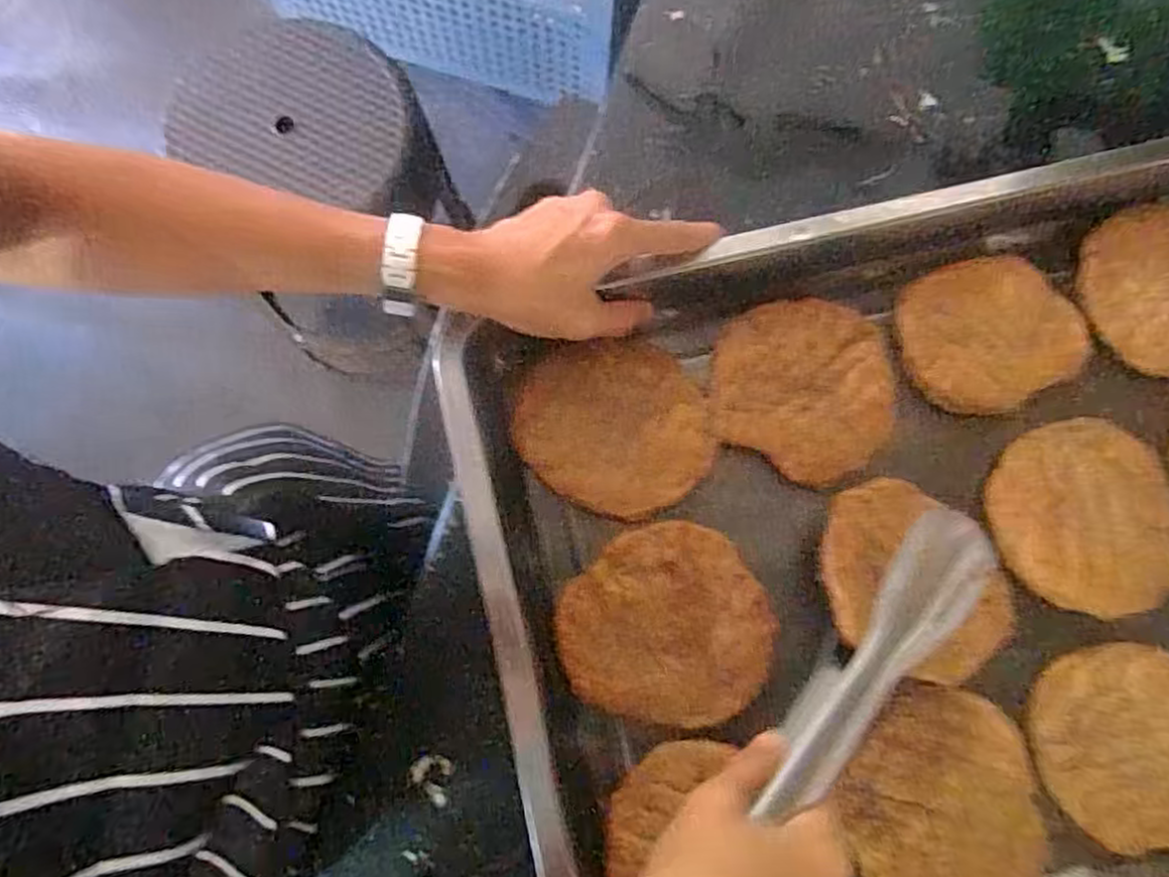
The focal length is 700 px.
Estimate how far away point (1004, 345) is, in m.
0.404
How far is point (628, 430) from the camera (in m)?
0.396
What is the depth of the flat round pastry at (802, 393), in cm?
40.2
